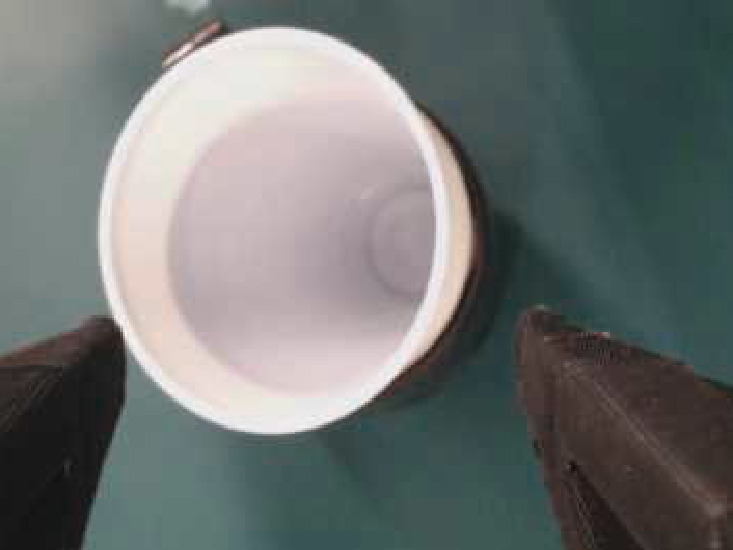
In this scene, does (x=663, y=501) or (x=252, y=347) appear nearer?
(x=663, y=501)

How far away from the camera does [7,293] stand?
37.1 cm

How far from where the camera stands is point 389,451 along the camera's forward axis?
346 millimetres

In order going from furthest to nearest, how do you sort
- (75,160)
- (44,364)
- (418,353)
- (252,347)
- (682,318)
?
(75,160), (682,318), (252,347), (418,353), (44,364)

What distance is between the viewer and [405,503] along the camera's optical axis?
34.4 cm

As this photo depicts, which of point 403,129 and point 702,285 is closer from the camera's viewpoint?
point 403,129

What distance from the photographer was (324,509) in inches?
13.67

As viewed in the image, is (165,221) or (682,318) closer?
(165,221)

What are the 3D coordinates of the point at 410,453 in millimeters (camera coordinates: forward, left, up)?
(345, -11, -46)

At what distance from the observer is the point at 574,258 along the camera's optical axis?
1.130 feet

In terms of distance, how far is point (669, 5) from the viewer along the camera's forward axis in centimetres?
34.9

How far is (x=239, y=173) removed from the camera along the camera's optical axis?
1.002ft

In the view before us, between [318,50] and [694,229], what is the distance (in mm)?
124

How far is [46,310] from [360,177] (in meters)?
0.100

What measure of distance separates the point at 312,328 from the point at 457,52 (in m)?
0.090

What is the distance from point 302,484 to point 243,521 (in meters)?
0.018

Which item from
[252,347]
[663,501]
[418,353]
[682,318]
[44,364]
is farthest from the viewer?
[682,318]

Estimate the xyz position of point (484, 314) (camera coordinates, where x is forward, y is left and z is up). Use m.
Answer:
(0.330, -0.029, -0.010)

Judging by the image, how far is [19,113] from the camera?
0.377 metres

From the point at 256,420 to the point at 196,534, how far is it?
0.315 ft

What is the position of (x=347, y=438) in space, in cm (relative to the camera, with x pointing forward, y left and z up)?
(34.9, 0.5, -4.3)

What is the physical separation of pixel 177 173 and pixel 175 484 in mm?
99

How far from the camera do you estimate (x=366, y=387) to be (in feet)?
0.842
